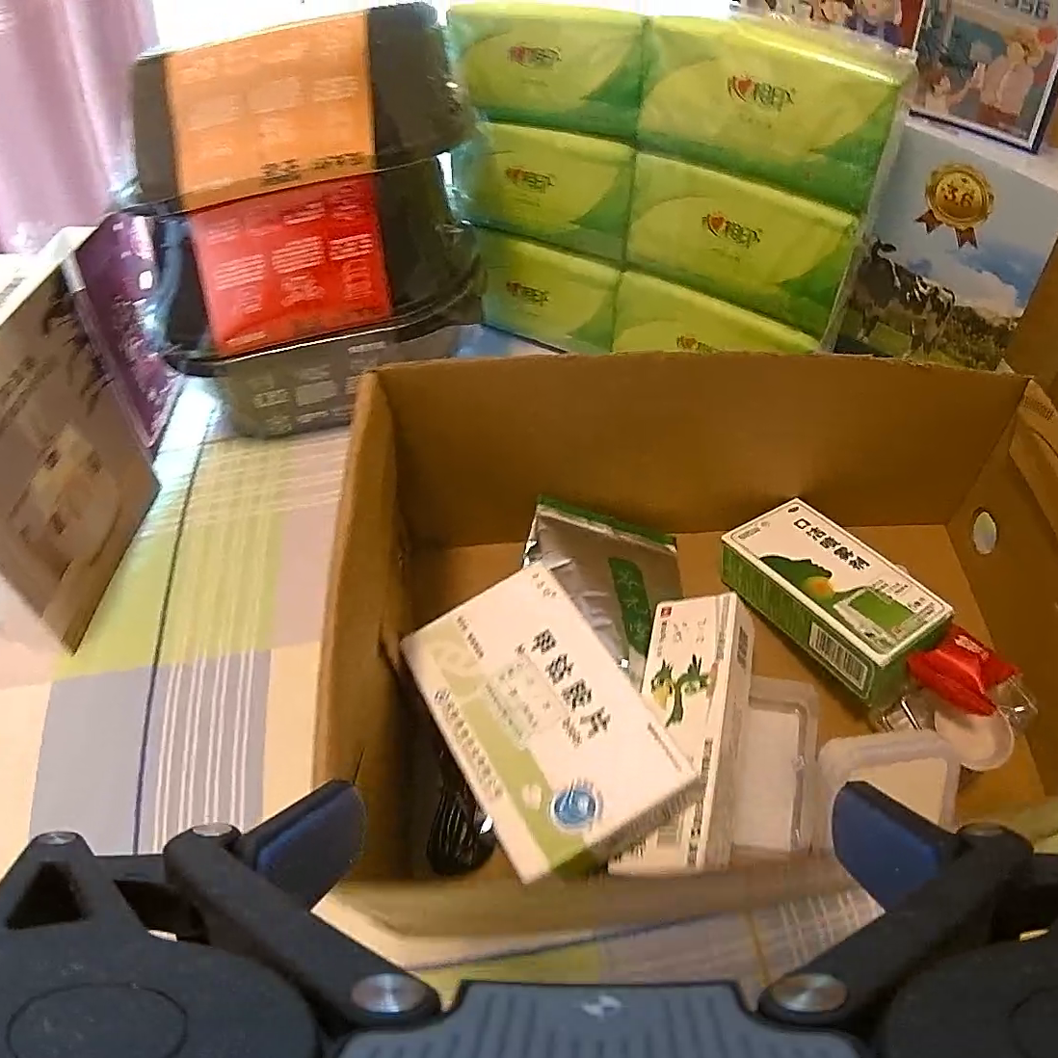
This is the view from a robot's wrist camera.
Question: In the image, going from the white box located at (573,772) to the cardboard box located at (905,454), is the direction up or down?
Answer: up

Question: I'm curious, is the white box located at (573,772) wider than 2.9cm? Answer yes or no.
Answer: yes

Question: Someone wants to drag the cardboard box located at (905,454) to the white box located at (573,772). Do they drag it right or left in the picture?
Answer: left

